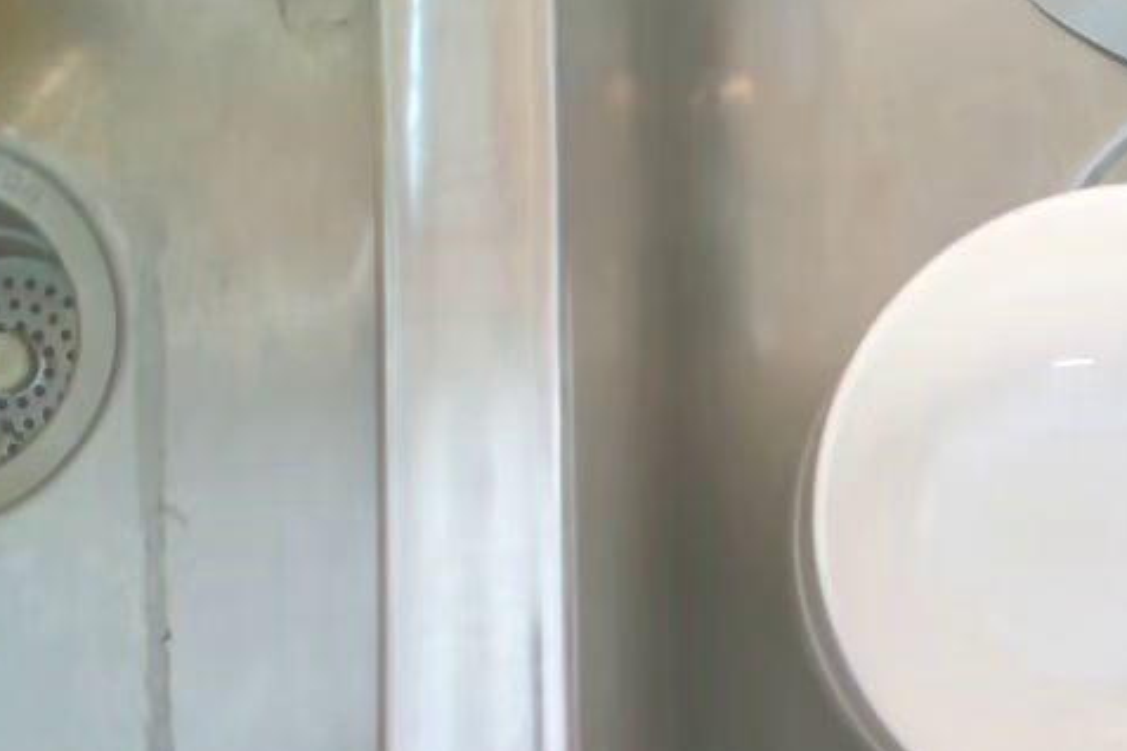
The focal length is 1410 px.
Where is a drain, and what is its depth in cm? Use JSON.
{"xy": [41, 275], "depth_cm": 43.1}
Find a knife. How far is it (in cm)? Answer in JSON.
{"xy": [1111, 20], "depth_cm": 43.8}
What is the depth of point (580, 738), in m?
0.23
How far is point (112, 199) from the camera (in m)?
0.43
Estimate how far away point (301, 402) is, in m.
0.43
